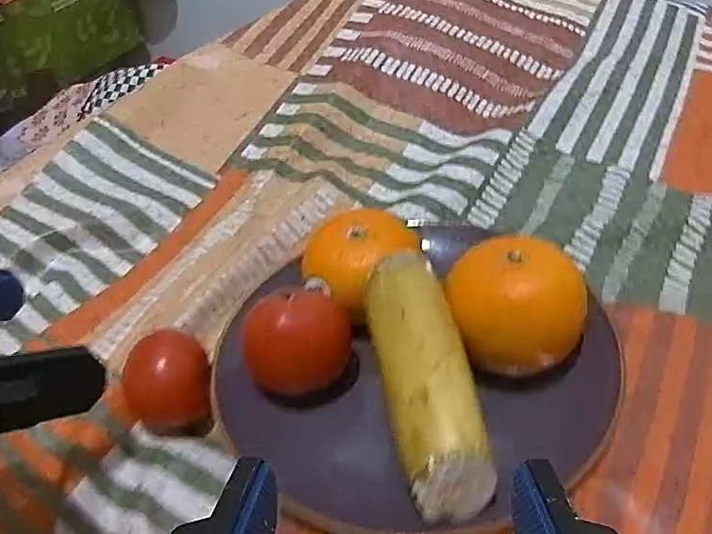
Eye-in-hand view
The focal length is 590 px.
- After rotating the frame by 180°, which direction from the yellow cob, right or left, would you look to find the red round fruit near 298,339?
Options: left | right
- right
- Which piece, left or right, would the yellow cob land in if the picture were sliced top to bottom at a point between the red round fruit near 298,339 and the yellow cob?
Options: left | right
- right
